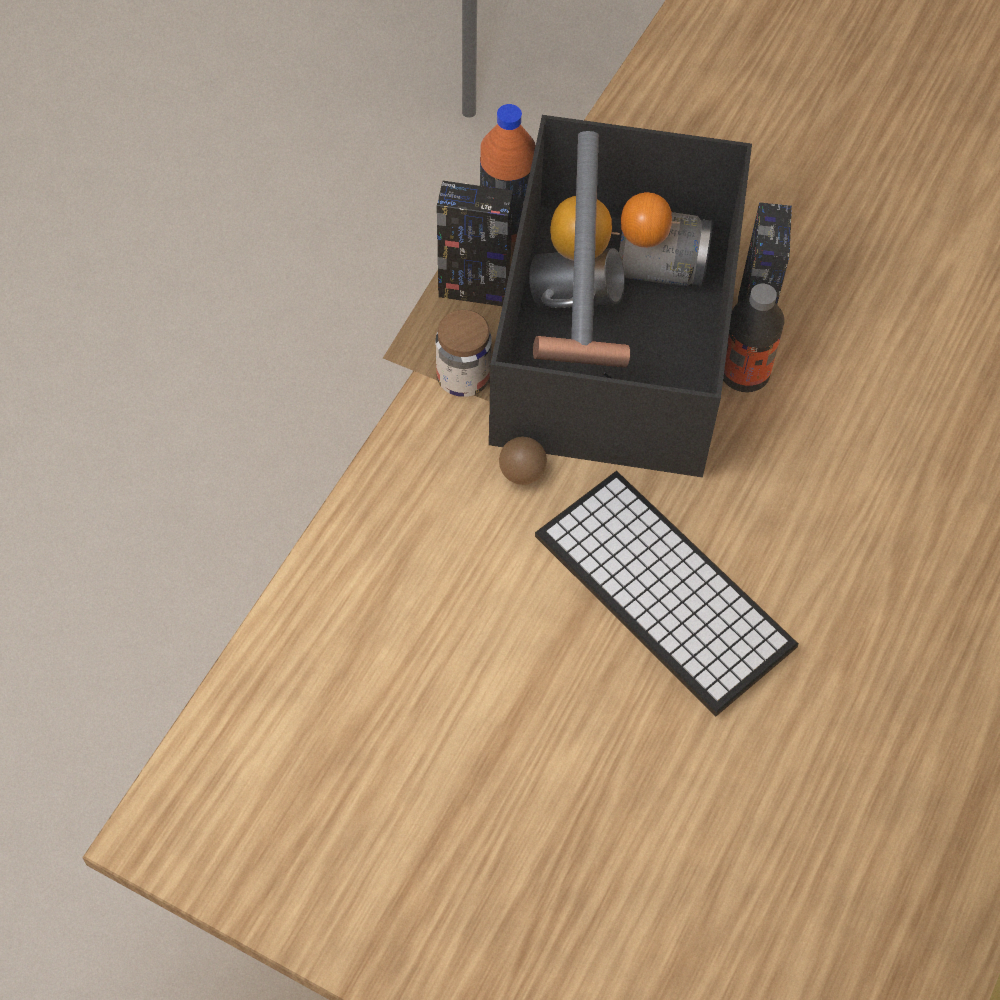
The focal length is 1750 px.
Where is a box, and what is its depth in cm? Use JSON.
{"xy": [474, 242], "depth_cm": 211.9}
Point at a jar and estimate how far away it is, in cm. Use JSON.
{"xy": [463, 353], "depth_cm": 206.9}
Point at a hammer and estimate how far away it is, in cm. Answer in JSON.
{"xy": [583, 275], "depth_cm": 204.5}
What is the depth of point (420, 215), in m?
3.28
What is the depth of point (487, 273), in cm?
216.7
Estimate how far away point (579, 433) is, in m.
2.06
